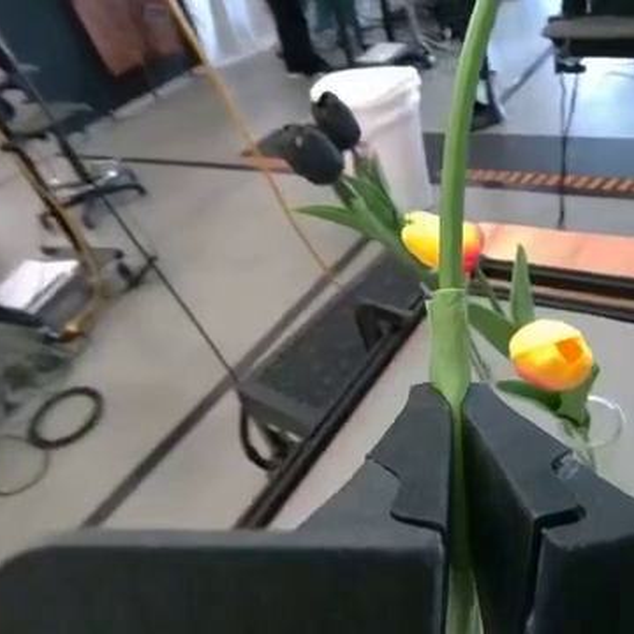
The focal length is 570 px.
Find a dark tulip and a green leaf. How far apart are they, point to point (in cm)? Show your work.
Dark tulip: pixel (333, 117), depth ≈ 43.3 cm
Green leaf: pixel (522, 279), depth ≈ 34.8 cm
Offset across the image ≈ 18.0 cm
Depth offset = 43.3 - 34.8 = 8.5 cm
Distance = √(offset across the image² + depth offset²) = √(18.0² + 8.5²) = 19.9 cm
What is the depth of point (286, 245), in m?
2.644
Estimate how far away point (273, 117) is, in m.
4.051
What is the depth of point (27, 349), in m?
2.408
